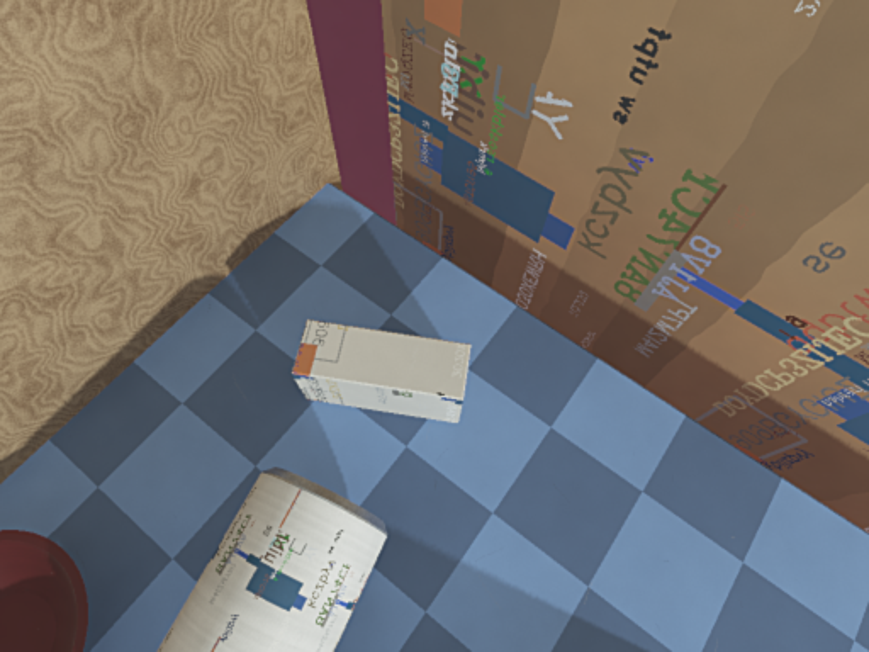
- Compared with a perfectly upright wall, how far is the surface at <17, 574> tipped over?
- 48°
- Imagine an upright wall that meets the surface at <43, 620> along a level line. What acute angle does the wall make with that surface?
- 90°
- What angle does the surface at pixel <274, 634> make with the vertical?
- 68°
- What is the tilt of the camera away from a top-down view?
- 26°
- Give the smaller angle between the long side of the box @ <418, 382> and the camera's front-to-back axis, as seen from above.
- 84°
